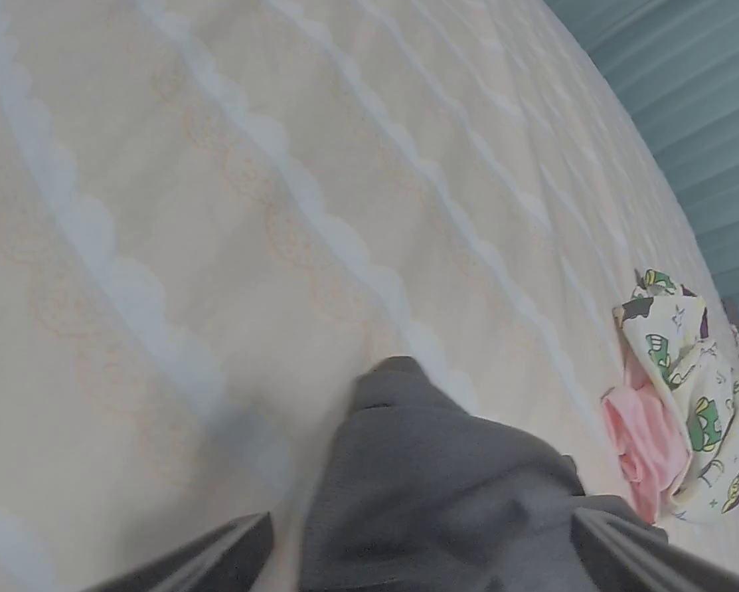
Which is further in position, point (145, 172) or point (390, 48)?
point (390, 48)

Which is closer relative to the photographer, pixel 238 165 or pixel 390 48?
pixel 238 165

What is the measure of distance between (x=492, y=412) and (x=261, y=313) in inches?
4.51

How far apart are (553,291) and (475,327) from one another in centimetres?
8.8

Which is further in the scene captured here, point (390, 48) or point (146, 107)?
point (390, 48)

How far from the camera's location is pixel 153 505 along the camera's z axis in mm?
81

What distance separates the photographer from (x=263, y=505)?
0.095 metres

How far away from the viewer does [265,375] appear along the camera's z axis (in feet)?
0.364

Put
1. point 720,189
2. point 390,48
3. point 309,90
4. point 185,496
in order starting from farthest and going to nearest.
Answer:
1. point 720,189
2. point 390,48
3. point 309,90
4. point 185,496

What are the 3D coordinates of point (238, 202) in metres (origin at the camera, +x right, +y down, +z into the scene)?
(-0.049, -0.035, 0.127)

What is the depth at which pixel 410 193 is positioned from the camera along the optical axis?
0.571ft

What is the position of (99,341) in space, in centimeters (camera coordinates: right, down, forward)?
(-8.1, 1.1, 9.0)

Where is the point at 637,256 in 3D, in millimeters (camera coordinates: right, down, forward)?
(330, -61, 355)

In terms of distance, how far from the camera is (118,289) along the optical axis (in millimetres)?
98

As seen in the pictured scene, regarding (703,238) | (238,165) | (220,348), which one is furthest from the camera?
(703,238)

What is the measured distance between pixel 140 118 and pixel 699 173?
1683mm

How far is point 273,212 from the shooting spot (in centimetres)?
13.3

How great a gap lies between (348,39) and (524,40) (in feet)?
1.268

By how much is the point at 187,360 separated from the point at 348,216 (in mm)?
86

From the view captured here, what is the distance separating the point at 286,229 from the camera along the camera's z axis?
13.3cm

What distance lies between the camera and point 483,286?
17.9 centimetres

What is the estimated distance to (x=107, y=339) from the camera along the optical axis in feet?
0.300

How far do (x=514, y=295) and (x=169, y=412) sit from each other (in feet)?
0.583
